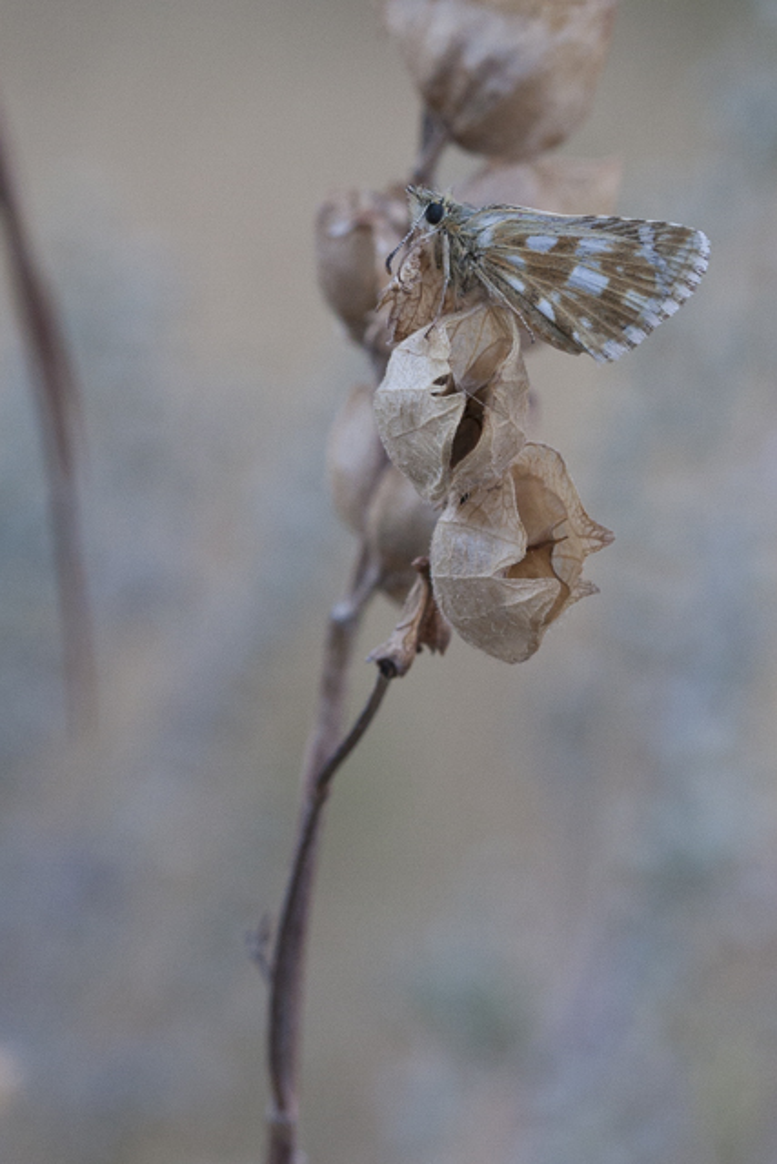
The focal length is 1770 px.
The distance from the camera to the dried seed pod @ <514, 555> is 91 mm.
The distance from the camera to the point at <486, 235> is 94 mm.
The distance from the camera to the butterfly @ <565, 270> is 93 mm.
The distance from the camera to the point at <515, 10> is 113 mm.
The distance from the camera to the point at <343, 231> is 112 mm.
